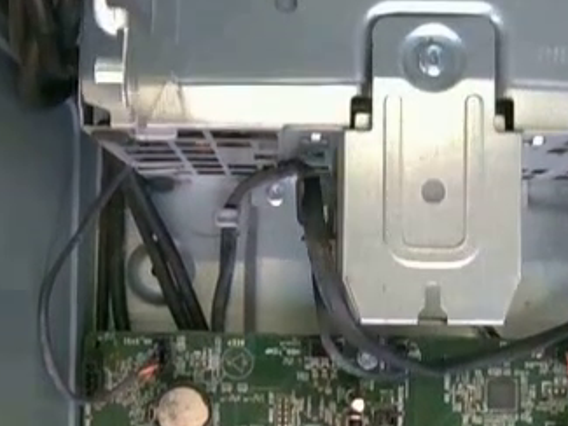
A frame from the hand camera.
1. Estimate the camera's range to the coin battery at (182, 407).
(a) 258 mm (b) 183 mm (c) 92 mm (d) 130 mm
(a)
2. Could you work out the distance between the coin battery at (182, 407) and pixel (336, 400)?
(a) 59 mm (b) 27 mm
(a)
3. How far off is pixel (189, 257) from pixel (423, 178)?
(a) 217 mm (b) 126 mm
(b)
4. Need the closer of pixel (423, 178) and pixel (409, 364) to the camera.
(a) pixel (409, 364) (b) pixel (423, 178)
(b)
